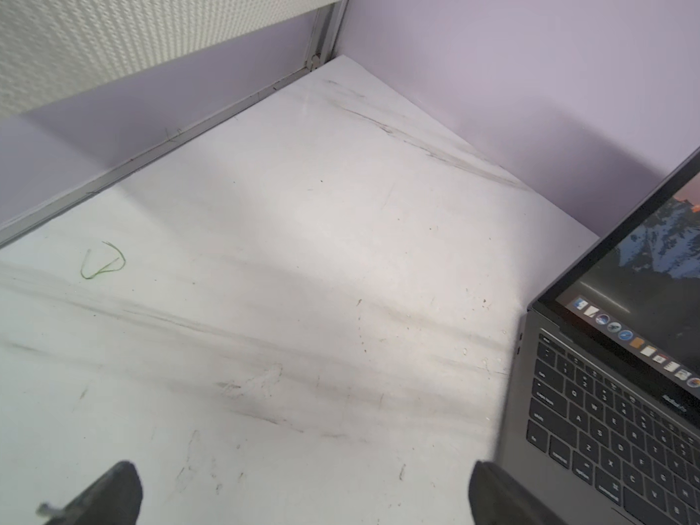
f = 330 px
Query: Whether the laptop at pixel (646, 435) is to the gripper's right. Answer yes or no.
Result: yes
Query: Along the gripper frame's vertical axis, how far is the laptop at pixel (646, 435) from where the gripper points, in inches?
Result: Down by 5.3in.
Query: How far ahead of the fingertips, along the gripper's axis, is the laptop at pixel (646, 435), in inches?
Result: Approximately 5.2in.
